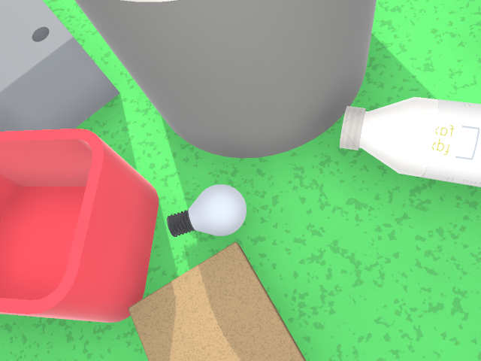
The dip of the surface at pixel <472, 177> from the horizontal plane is 81 deg.
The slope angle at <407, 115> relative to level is 26 deg.
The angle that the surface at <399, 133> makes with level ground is 37 deg.
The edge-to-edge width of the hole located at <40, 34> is 0.015 m.
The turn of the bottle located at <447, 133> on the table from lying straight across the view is 16 deg.
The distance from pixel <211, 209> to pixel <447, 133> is 0.157 m.
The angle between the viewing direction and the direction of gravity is 26 deg.
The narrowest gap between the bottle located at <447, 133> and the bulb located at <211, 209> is 0.078 m.
